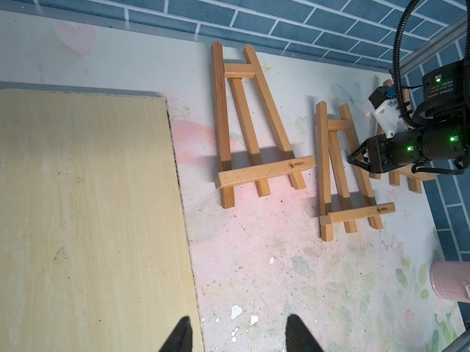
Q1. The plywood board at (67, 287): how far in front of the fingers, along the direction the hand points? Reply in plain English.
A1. The approach-axis offset between the TCP and the plywood board at (67, 287) is 4.8 inches.

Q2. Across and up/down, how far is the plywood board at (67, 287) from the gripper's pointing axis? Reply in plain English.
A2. The in-plane displacement from the gripper axis to the plywood board at (67, 287) amounts to 8.1 inches to the left and 4.7 inches down.

